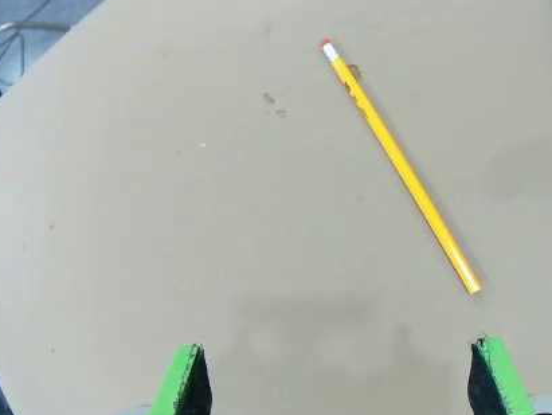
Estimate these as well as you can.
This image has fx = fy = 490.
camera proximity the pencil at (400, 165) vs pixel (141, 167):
The pencil at (400, 165)
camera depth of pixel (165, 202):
32.5 centimeters
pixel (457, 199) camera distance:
27.7 centimeters
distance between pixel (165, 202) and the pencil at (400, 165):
15.6 centimeters
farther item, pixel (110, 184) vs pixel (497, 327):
Pixel (110, 184)
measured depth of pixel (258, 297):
29.9 centimeters
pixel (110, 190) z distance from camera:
33.8 centimeters
